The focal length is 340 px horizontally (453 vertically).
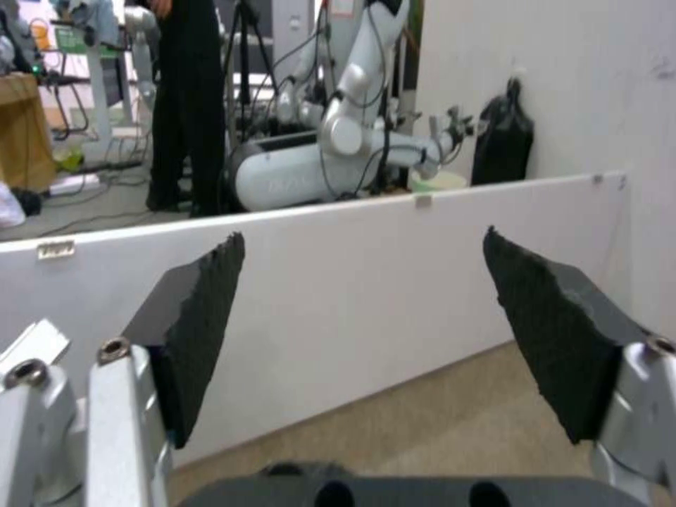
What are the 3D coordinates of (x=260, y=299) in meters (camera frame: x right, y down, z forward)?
(-0.159, 0.072, 0.695)

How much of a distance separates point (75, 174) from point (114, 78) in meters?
1.119

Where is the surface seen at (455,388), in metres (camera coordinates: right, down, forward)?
(0.328, 0.289, 0.965)

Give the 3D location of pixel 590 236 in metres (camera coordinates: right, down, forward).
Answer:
(0.849, -0.039, 1.154)

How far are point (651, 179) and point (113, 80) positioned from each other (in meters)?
3.672

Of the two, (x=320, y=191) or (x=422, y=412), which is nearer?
(x=422, y=412)

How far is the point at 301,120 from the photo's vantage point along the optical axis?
1.404 metres

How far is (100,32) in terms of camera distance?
2.397 meters

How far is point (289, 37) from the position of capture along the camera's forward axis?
2.762 metres

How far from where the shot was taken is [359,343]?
0.837 metres

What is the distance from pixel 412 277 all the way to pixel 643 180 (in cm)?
89.9

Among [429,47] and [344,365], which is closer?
[344,365]

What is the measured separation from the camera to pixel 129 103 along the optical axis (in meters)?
3.208

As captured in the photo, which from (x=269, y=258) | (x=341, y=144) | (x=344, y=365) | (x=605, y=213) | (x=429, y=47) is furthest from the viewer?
(x=429, y=47)

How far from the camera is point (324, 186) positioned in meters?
1.173

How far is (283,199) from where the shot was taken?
3.702 feet

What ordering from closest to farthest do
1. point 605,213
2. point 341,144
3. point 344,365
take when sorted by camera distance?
1. point 344,365
2. point 341,144
3. point 605,213

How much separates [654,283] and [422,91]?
1.386 meters

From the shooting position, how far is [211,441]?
731mm

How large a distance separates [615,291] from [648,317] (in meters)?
0.110

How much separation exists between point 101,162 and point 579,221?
2826 millimetres

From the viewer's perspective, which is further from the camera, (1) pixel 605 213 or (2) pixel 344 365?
(1) pixel 605 213

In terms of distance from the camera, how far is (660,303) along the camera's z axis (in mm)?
1110
